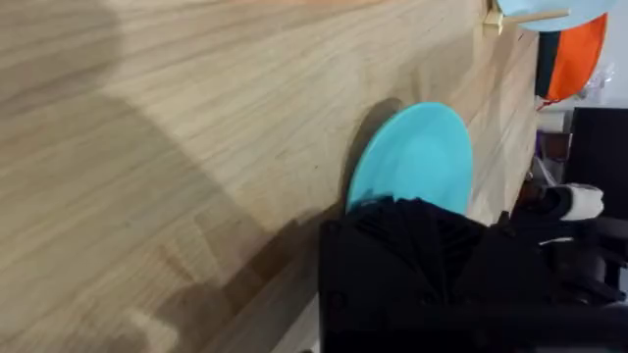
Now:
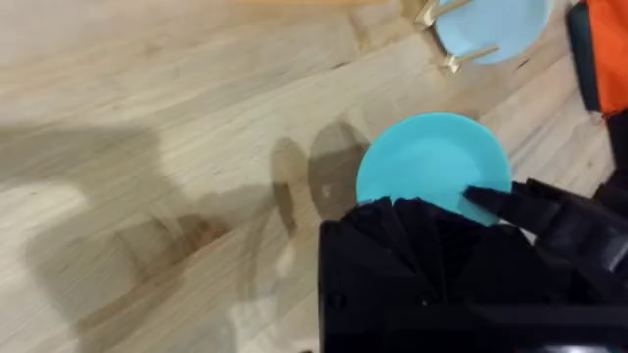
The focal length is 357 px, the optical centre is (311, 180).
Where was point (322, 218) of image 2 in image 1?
hidden
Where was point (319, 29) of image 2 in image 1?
out of view
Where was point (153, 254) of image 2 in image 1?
[160, 335]
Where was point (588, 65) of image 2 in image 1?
[550, 50]
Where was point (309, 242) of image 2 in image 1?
hidden
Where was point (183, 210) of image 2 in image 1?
[220, 233]
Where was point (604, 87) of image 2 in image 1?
[558, 76]
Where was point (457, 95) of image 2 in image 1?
[487, 64]
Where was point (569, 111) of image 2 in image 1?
[527, 95]
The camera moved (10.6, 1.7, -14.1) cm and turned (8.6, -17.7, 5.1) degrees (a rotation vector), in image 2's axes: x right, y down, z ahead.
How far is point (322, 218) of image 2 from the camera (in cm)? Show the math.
Match in image 1: hidden, so can't triangulate
Estimated depth ≈ 34.3 cm
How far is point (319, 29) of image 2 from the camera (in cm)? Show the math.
Match in image 1: out of view, so can't triangulate
Estimated depth ≈ 34.5 cm
